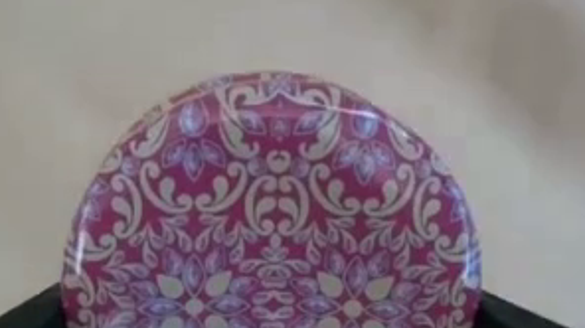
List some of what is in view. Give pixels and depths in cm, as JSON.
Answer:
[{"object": "pink patterned disc", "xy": [269, 273], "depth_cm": 8.8}]

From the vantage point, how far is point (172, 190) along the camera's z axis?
0.084 metres

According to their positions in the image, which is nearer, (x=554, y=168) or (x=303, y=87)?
(x=303, y=87)

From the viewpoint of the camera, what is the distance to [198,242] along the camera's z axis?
0.281 ft

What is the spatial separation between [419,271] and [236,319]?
0.086 feet

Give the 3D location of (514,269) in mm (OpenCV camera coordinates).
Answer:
(76, 37, 232)

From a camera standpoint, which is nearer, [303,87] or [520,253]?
[303,87]

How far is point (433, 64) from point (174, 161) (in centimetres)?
16.6

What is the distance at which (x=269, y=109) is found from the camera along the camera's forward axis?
8.5cm

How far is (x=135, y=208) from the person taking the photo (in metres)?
0.084

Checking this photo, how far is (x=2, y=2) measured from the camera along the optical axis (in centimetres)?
21.6

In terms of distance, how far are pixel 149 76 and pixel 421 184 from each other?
5.97 inches

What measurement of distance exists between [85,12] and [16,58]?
0.094 feet

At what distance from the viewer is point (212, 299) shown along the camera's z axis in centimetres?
8.7

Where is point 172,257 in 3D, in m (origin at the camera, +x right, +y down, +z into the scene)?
(-0.016, 0.013, 0.086)

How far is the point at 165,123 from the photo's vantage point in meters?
0.084

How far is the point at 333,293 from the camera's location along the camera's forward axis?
8.9 centimetres

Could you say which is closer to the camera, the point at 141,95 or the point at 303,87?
the point at 303,87
